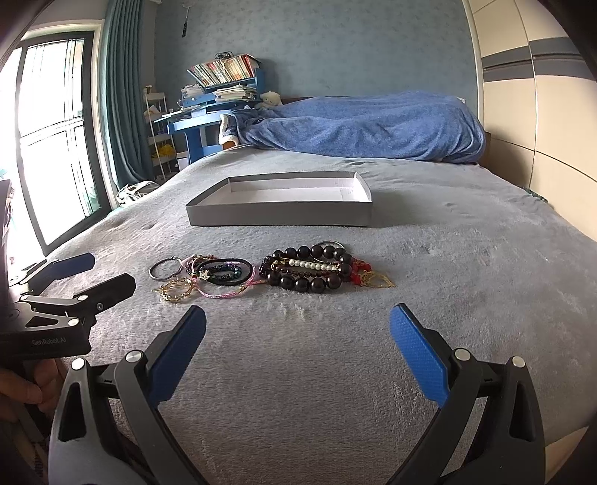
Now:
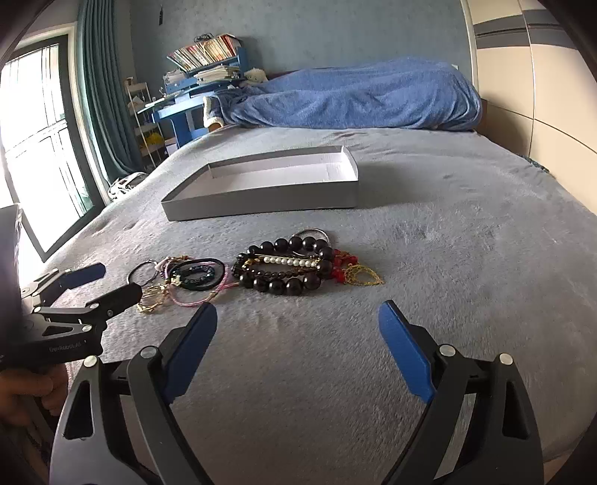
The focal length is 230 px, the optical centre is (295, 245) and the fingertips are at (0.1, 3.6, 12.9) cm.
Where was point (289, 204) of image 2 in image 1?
[307, 219]
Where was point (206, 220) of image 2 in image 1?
[229, 228]
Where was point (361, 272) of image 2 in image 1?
[375, 277]
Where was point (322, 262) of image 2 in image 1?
[343, 265]
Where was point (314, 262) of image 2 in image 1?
[334, 266]
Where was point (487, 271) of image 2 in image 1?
[483, 281]
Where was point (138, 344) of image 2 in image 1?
[163, 328]
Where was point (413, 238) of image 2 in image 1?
[419, 253]
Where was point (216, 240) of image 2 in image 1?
[240, 245]
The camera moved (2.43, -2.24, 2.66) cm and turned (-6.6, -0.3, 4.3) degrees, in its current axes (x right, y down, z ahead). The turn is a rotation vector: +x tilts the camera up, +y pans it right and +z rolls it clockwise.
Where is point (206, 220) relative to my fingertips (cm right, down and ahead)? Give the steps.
Same point in image 1: (229, 228)
Lens distortion: too large to triangulate
Estimated depth ≈ 30.9 cm
Right of the camera ≈ -12.6 cm
Down from the camera ≈ -3.5 cm
Offset = (right, down, depth) - fingertips = (-12.6, -3.5, 30.9) - (0.1, 3.6, 12.9) = (-12.7, -7.1, 18.0) cm
Between the fingers? no
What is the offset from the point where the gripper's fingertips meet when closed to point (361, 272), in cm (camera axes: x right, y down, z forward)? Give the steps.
Same point in image 1: (375, 277)
Lens distortion: small
With the camera's turn undone = (375, 277) rotated by (6.6, 0.3, -4.3) degrees = (377, 244)
Shift in y = 244 - 272 = -28 px
Pixels from centre = 244 - 245 = -1 px
Depth = (focal length * move down - pixels from centre * move ahead) / shift = (230 * (-2.24) - (-1) * 2.66) / (-28) = (-515.2 - (-2.66)) / (-28) = -512.54 / (-28) = 18.3 cm
Right of the camera ≈ 5.4 cm
Down from the camera ≈ 2.2 cm
Offset = (right, down, depth) - fingertips = (5.4, 2.2, 18.3) - (0.1, 3.6, 12.9) = (5.3, -1.4, 5.4) cm
Between the fingers? no
